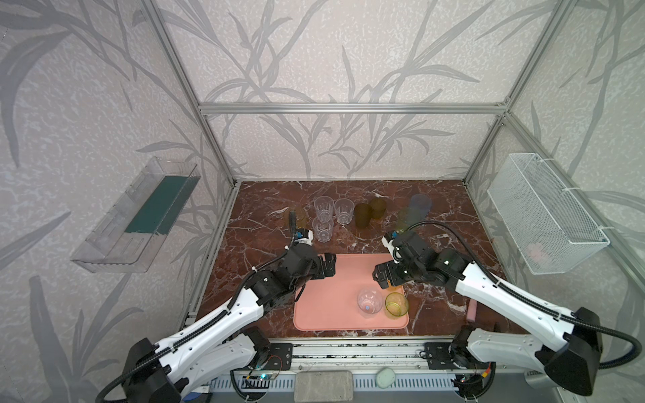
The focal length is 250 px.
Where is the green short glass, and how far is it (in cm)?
(396, 304), 84.4 cm
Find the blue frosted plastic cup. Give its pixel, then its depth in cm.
(420, 205), 100.7 cm
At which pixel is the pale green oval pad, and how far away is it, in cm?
(385, 377), 69.8 cm
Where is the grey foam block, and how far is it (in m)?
(310, 386), 0.679 m
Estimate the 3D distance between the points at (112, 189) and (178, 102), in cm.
40.9
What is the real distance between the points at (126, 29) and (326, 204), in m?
0.825
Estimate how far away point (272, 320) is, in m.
0.828
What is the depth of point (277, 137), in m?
1.099
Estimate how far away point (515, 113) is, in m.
0.956
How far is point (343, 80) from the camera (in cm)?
91.2
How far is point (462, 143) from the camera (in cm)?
113.2
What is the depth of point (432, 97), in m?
0.966
